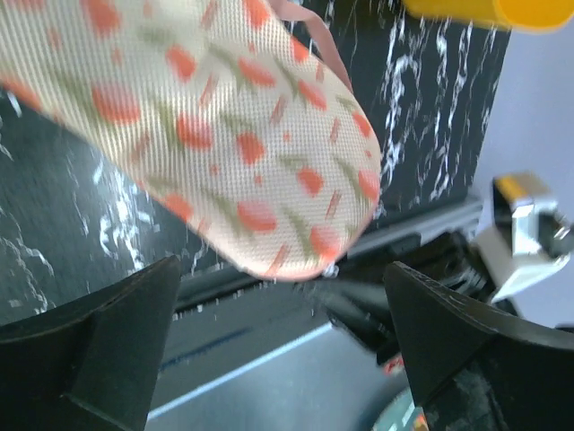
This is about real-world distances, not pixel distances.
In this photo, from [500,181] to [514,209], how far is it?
26mm

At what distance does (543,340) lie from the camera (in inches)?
2.56

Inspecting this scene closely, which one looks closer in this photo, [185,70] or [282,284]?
[185,70]

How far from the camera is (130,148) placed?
0.746 ft

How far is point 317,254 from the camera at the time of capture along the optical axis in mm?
247

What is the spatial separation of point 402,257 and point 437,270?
1.40 inches

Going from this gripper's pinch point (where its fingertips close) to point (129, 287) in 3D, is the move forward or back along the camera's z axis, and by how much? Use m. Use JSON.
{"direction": "back", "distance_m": 0.045}

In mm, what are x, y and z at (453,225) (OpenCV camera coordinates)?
(320, 13, 674)

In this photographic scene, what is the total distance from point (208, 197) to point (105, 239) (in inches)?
5.18

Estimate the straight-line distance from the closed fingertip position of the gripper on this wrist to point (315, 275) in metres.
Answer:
0.111

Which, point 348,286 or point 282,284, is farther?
point 282,284

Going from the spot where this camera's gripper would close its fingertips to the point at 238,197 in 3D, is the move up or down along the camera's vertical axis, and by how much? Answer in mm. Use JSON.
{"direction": "up", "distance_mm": 34}

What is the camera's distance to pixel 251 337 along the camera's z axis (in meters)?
0.454

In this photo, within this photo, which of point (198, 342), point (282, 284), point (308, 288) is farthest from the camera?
point (282, 284)

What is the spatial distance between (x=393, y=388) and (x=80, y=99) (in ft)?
2.676

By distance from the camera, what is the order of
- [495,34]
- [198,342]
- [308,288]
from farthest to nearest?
[495,34] → [198,342] → [308,288]

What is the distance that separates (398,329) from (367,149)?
181mm

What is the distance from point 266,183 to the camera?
24.6 centimetres

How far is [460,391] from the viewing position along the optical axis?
84 mm

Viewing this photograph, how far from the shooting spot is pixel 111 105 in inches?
8.33

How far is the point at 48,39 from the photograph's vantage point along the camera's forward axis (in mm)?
192

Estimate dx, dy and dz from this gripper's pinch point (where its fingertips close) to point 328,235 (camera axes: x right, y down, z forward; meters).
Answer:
(0.031, -0.007, 0.104)

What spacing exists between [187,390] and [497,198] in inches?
15.46

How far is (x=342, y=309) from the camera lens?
26.7 centimetres

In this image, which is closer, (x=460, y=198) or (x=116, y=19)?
(x=116, y=19)

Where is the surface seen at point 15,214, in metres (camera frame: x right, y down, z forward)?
(-0.205, -0.004, 0.260)

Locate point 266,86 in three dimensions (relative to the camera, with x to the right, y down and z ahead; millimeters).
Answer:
(-15, -93, 246)
